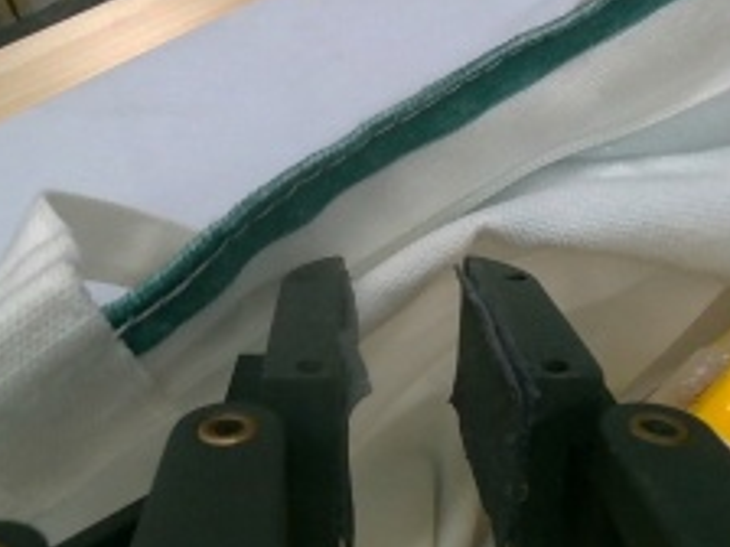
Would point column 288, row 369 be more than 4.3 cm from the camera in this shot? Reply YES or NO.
YES
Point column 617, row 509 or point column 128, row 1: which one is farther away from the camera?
point column 128, row 1
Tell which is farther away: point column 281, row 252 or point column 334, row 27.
point column 334, row 27
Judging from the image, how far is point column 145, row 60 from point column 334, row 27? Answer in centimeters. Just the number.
9.4
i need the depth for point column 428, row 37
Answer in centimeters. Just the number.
34.8
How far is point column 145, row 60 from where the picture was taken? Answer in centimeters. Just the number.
33.6
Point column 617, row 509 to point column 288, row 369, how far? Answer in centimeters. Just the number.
3.5
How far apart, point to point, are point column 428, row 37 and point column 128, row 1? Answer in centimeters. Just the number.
17.4
